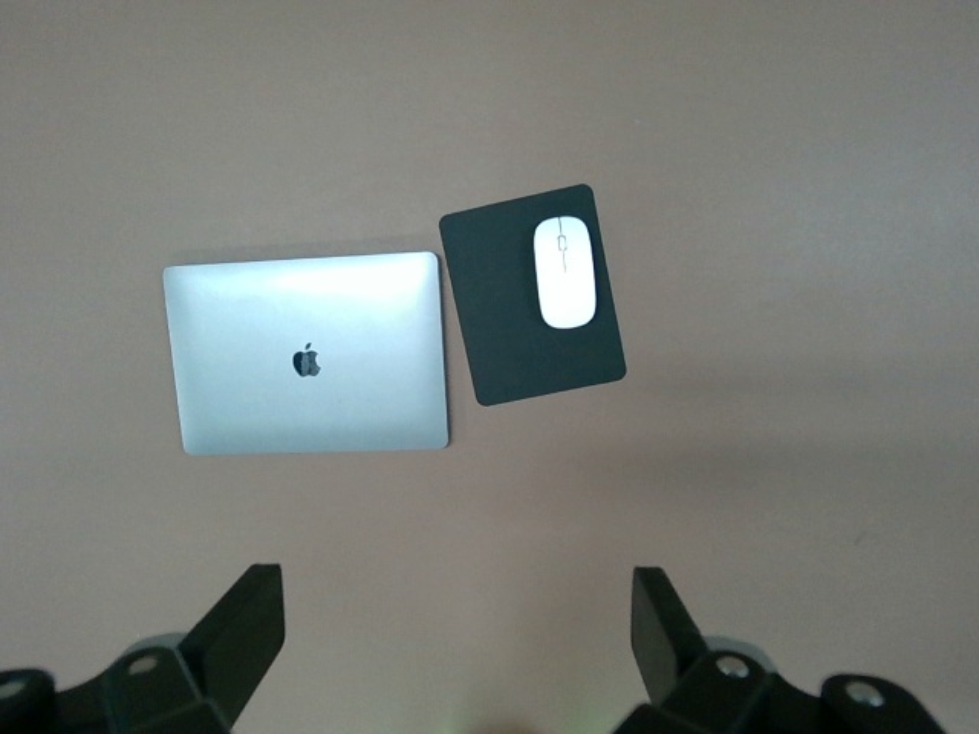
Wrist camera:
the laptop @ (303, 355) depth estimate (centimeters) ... 64.7
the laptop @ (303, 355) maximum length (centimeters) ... 30.6
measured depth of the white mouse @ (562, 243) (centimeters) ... 59.6
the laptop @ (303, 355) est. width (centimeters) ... 21.2
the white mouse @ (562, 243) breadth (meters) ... 0.056
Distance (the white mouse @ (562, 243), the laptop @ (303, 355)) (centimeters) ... 30.2
